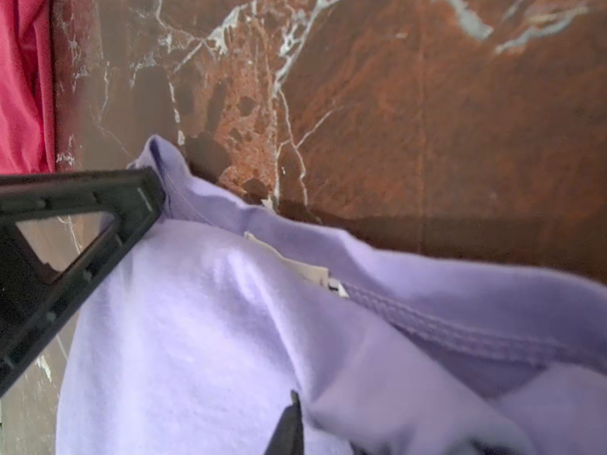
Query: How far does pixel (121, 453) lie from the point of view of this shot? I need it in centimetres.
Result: Approximately 16.3 cm.
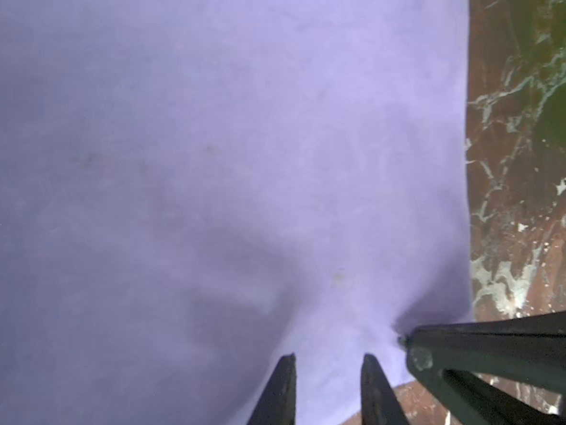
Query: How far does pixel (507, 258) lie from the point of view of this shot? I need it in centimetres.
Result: Approximately 18.2 cm.
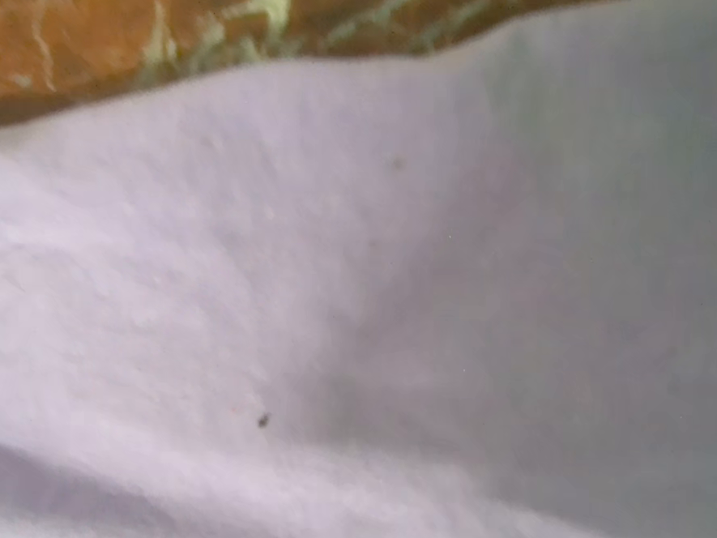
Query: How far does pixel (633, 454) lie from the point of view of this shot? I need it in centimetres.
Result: Approximately 11.1 cm.
